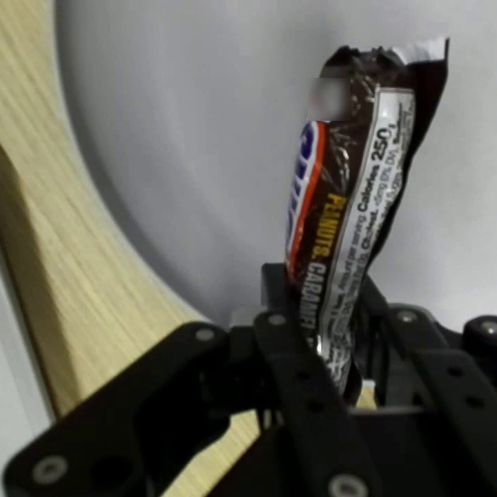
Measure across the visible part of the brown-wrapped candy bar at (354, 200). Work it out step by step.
True span: about 2.8 cm
Edge pixels: (293, 180), (394, 213)
Apparent span = sqrt((394 - 293)^2 + (213 - 180)^2) = 106 px
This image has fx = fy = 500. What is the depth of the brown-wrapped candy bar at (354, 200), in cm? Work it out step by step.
Distance = focal length * true span / apparent span = 500 * 2.8 / 106 = 13.2 cm
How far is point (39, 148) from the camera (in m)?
0.21
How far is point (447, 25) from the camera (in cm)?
17.6
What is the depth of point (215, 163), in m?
0.20
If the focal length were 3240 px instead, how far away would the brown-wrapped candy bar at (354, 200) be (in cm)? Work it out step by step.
Distance = focal length * true span / apparent span = 3240 * 2.8 / 106 = 85.6 cm
